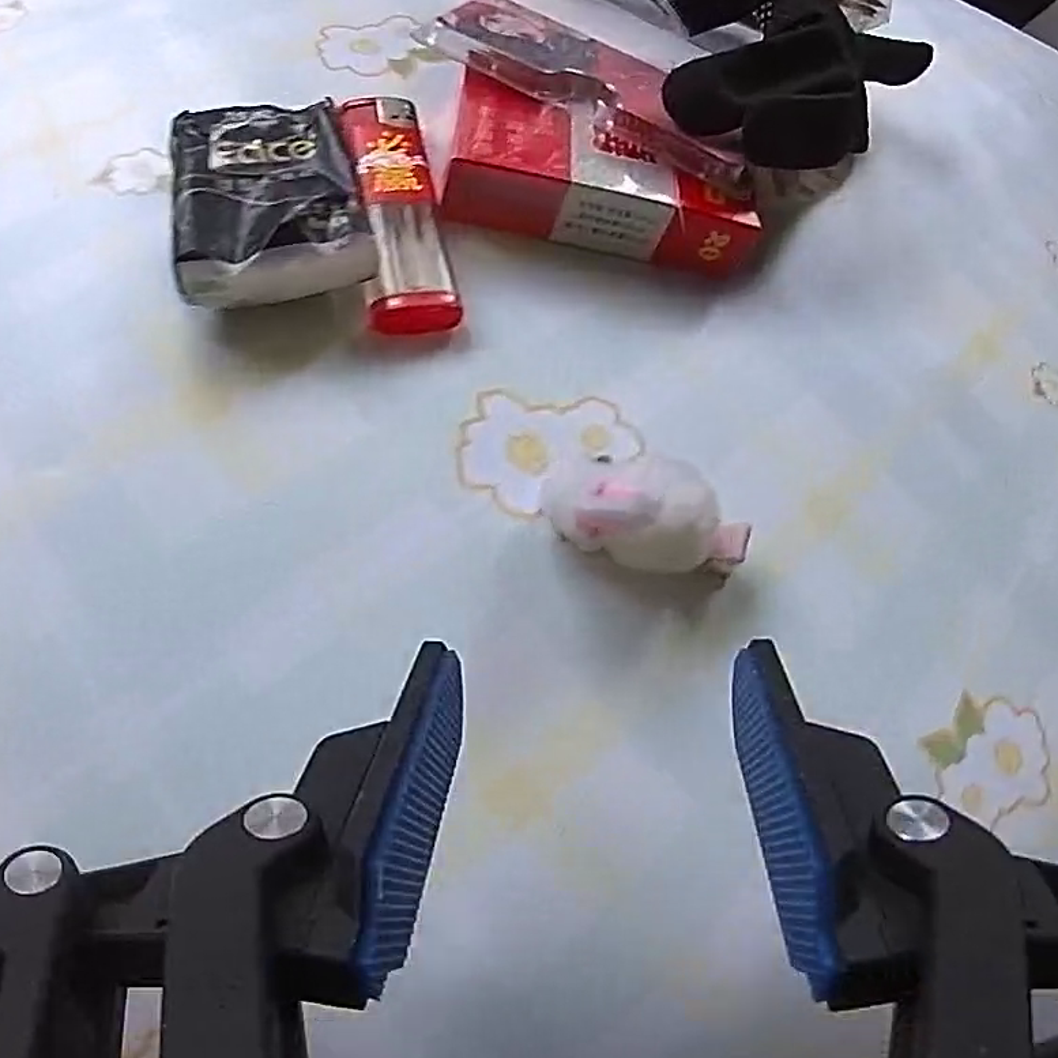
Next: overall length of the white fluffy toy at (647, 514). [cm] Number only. 4
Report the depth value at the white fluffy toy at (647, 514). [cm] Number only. 16
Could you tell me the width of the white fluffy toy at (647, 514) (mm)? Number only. 24
